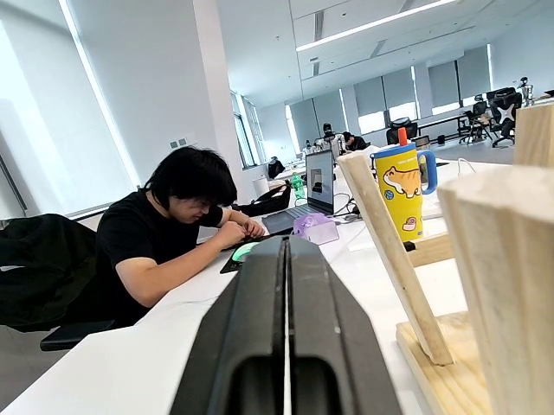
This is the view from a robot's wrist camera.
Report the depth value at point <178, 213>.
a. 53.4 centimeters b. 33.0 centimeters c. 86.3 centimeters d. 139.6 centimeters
c
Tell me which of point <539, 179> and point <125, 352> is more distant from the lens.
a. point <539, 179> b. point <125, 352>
b
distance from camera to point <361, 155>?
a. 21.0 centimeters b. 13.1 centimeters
a
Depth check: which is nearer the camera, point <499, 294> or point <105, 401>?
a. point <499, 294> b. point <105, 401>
a
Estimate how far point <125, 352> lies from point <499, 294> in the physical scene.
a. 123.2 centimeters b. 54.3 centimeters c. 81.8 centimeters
b
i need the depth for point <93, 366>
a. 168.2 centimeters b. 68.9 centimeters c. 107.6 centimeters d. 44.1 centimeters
d
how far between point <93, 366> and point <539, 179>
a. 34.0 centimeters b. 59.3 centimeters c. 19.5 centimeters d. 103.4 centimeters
b
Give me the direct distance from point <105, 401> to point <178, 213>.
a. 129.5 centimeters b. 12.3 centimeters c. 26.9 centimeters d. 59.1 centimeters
d
